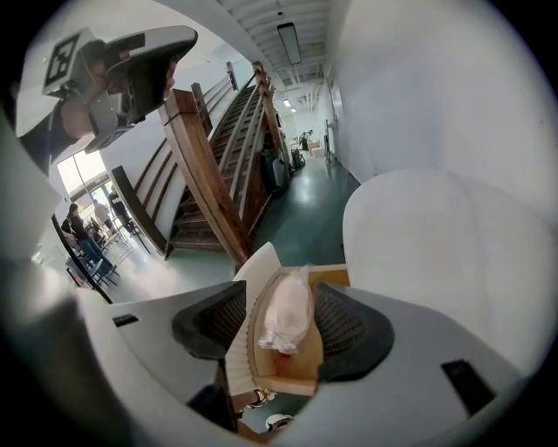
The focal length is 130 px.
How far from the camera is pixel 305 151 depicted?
4076 millimetres

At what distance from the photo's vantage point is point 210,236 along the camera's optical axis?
5.041 ft

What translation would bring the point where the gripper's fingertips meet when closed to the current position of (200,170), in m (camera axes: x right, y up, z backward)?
(-0.423, 0.324, -0.534)

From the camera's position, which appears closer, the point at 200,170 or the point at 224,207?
the point at 200,170

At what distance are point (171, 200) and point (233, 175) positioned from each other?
4.527 feet

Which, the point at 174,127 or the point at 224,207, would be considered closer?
the point at 174,127

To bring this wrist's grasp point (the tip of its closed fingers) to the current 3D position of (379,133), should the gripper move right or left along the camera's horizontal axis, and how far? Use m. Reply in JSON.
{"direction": "right", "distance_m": 0.923}

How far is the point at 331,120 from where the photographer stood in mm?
2697

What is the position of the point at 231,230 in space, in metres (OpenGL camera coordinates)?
(-0.325, -0.070, -0.887)

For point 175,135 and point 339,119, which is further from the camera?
point 339,119

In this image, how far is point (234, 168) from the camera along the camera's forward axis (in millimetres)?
1155

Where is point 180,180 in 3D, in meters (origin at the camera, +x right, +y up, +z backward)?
(-1.594, 0.643, -1.810)

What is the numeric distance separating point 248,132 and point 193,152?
3.162 feet

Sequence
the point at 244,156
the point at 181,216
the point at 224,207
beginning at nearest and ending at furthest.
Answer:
the point at 224,207
the point at 244,156
the point at 181,216

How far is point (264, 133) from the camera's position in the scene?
2044mm

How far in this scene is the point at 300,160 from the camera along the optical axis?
11.601ft

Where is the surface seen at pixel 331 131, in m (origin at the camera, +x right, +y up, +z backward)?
(1.454, 2.409, -3.063)

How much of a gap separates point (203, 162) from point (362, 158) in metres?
1.804

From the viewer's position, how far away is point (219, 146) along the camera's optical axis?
1052 millimetres

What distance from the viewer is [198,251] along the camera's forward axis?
157.8 centimetres

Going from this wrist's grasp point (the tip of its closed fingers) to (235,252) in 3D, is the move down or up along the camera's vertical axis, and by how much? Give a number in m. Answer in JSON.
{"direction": "down", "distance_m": 0.213}

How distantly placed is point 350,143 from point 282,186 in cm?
136.0

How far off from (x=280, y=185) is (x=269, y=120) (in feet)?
4.290

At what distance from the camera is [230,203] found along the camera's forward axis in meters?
0.889

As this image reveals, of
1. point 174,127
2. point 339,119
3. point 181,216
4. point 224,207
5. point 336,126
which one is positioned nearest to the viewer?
point 174,127

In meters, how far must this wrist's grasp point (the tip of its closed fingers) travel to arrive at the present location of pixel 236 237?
0.889

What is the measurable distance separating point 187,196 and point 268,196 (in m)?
1.358
